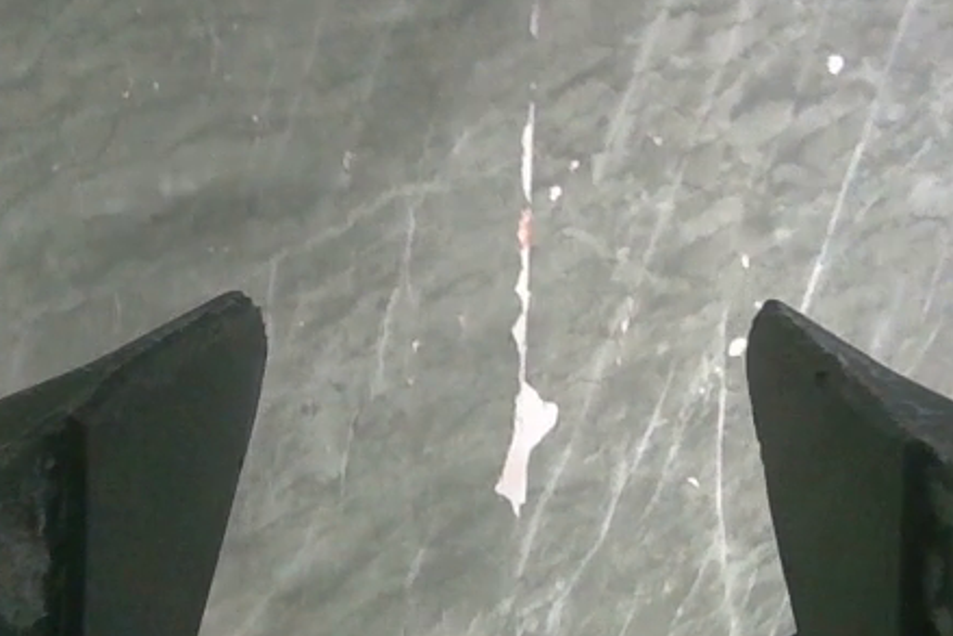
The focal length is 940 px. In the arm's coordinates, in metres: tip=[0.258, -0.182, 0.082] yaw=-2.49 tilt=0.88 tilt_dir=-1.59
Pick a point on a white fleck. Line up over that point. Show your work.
White fleck: at (537, 413)
Where the gripper would land: (313, 218)
Gap right in the image ≈ 0.063 m
Gap up in the image ≈ -0.064 m
Image right, in the arm's axes = (cos(yaw), sin(yaw)) = (cos(-2.49), sin(-2.49)) = (-0.795, -0.606)
Image up, in the arm's axes = (-sin(yaw), cos(yaw)) = (0.606, -0.795)
Move = gap right · image right + gap up · image up = 0.063 · (-0.795, -0.606) + (-0.064) · (0.606, -0.795) = (-0.089, 0.013) m
New position = tip + move = (0.258, -0.182) + (-0.089, 0.013) = (0.169, -0.169) m
Distance to move = √((-0.089)² + 0.013²) = 0.090 m
Lined up before moving (within 0.02 m)? 0.090 ≥ 0.02, so no
